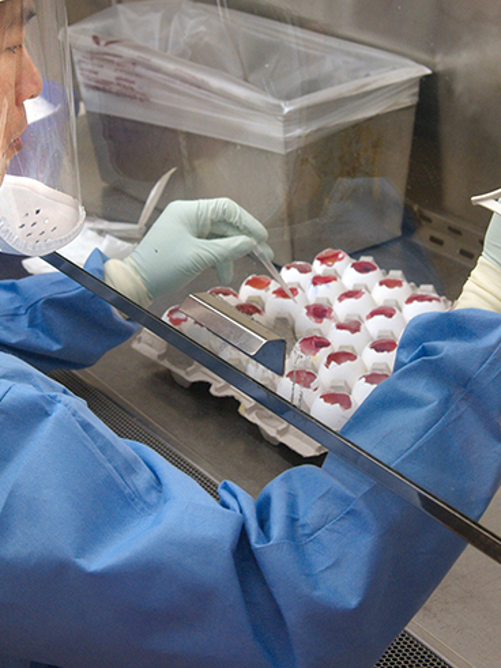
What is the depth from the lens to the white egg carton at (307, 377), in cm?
121.4
